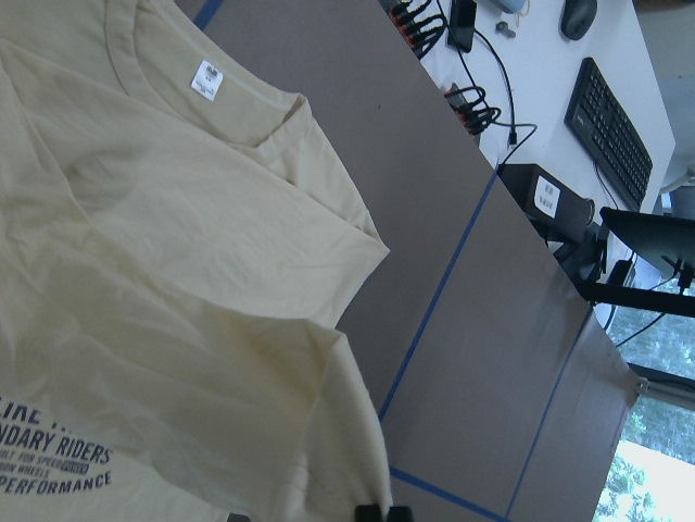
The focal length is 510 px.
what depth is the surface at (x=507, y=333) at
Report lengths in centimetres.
75.2 centimetres
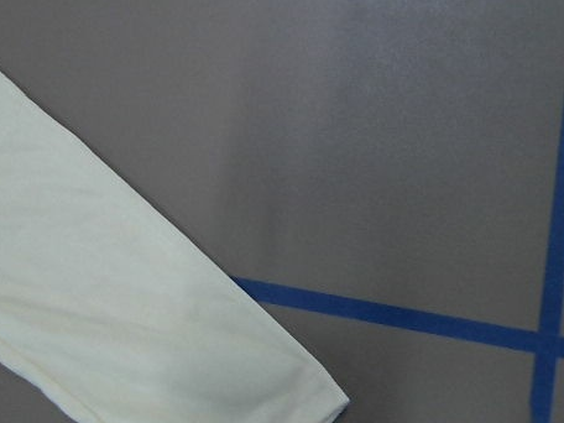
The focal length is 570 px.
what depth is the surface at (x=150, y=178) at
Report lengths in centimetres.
30.7 centimetres
